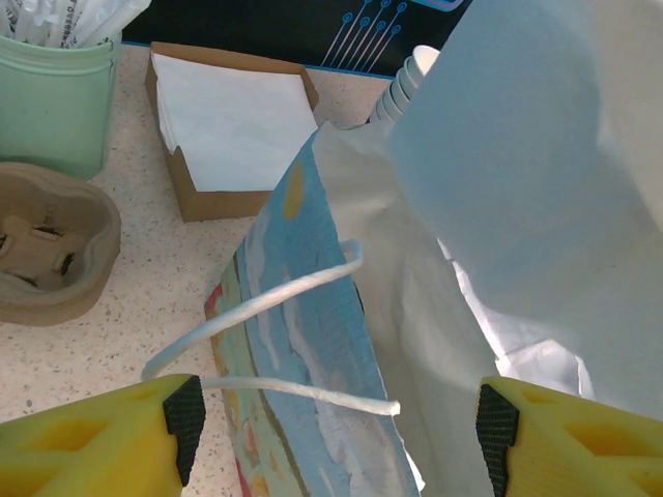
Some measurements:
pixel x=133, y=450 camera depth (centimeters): 6.4
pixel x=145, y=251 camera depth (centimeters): 39.5
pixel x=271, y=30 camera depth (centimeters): 60.6
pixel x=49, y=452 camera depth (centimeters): 5.9
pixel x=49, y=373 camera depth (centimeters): 31.3
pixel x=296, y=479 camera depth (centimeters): 23.6
